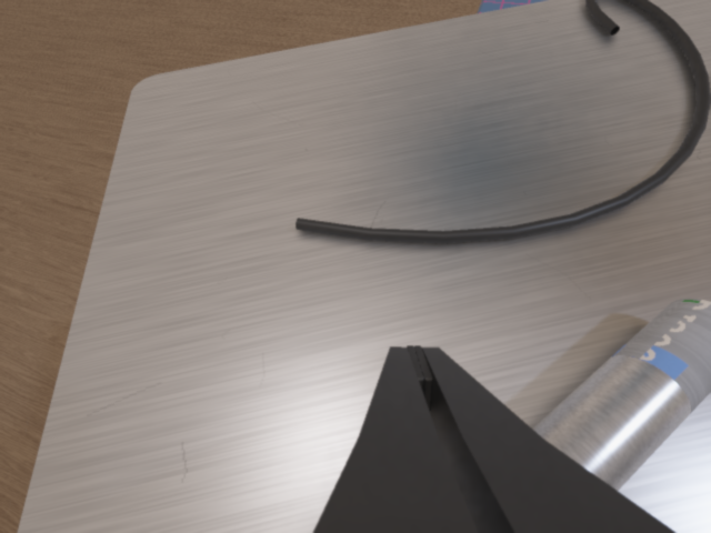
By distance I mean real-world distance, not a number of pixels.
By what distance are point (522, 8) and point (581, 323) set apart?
0.238 metres

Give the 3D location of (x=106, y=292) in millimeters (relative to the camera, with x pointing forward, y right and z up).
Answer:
(145, -102, -11)

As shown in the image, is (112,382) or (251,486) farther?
(112,382)

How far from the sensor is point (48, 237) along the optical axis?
133.7 centimetres

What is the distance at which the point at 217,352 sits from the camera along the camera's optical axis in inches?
5.00

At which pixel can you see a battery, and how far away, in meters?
(637, 394), 0.090 meters

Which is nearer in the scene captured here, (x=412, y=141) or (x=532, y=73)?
(x=412, y=141)

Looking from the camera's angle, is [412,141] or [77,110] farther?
[77,110]

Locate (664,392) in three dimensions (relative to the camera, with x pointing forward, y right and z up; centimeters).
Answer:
(8.9, 7.8, -3.2)

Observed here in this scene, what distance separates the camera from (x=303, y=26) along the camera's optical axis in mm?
2096

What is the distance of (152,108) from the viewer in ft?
0.708

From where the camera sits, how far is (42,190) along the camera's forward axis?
4.872 ft

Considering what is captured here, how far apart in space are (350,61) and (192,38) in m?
2.472

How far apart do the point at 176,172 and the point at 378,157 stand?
104mm

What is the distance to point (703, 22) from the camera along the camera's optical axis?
0.714 ft

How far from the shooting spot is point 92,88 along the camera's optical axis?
1904mm

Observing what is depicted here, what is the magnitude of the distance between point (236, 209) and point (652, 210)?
0.179 m

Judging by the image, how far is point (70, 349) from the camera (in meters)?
0.133
